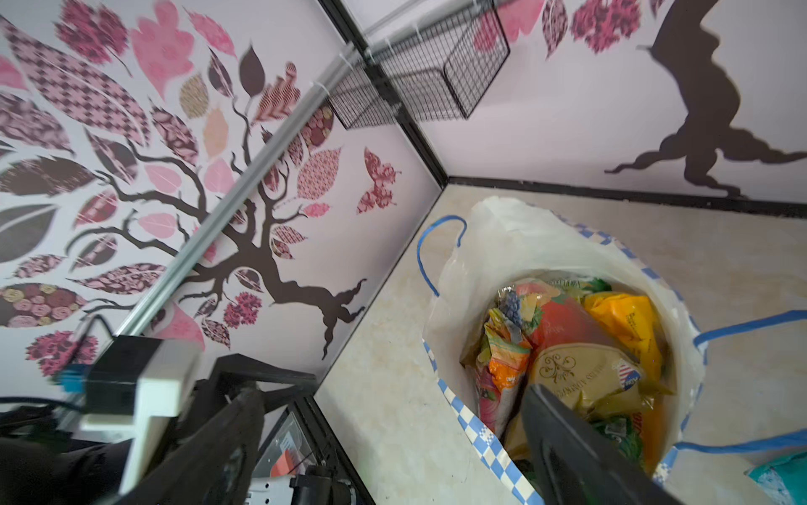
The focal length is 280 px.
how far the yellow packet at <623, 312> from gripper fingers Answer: 40.8 cm from the fingertips.
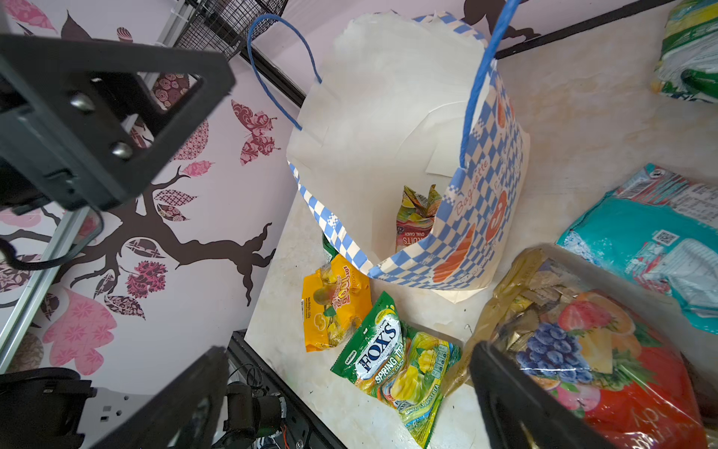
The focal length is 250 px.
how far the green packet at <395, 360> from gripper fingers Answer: 33.6 cm from the fingertips.
